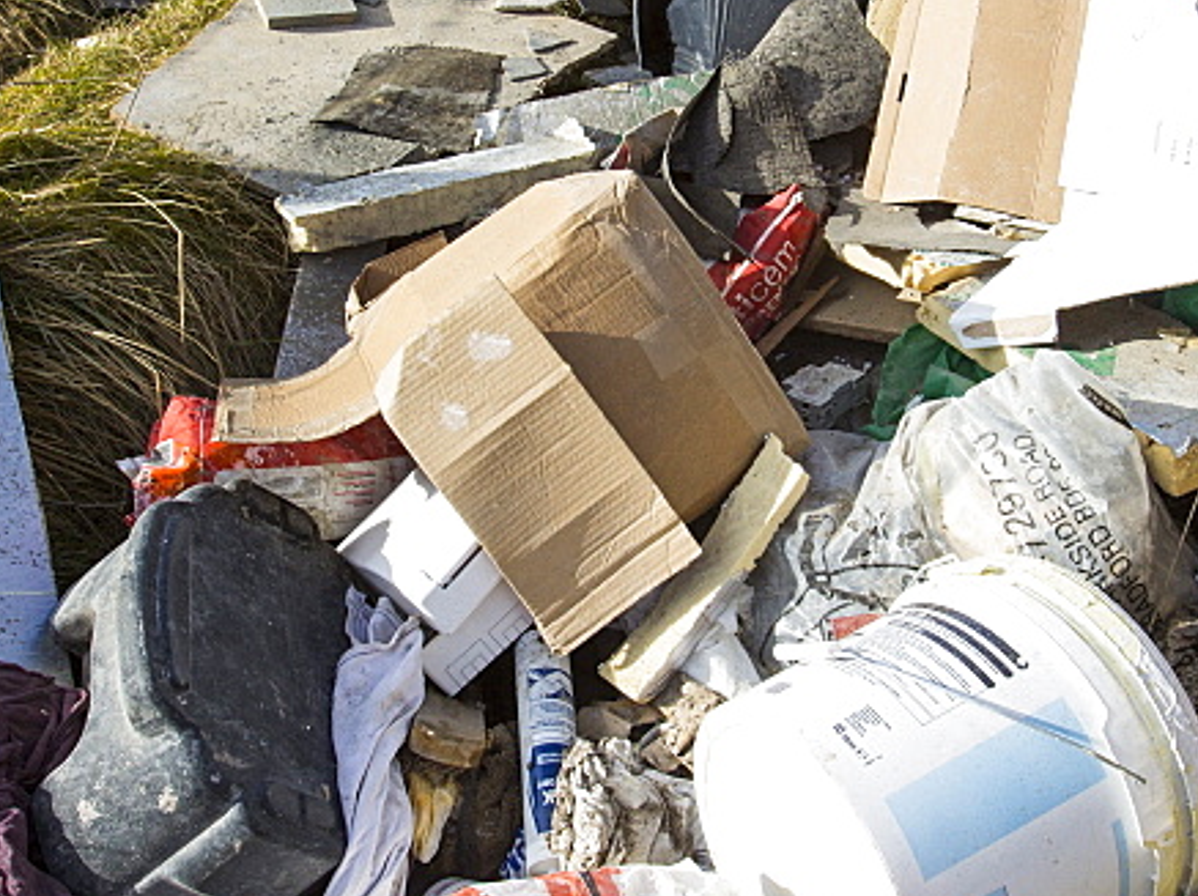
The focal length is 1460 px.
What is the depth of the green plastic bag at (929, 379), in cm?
295.1
